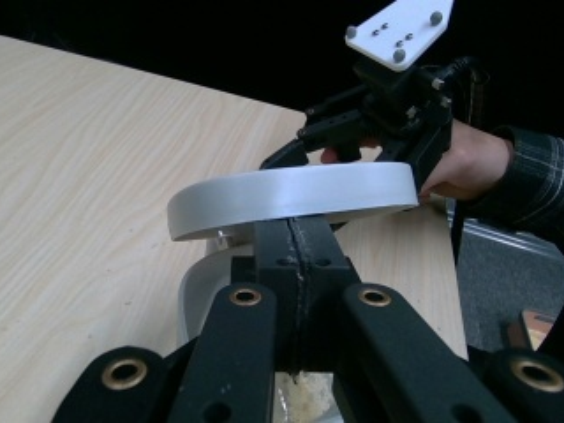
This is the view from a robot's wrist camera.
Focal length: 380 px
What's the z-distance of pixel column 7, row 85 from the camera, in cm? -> 39.7 centimetres
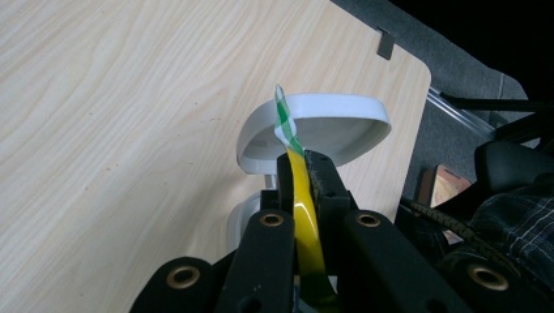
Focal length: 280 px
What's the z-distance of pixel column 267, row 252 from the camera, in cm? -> 6.1 centimetres
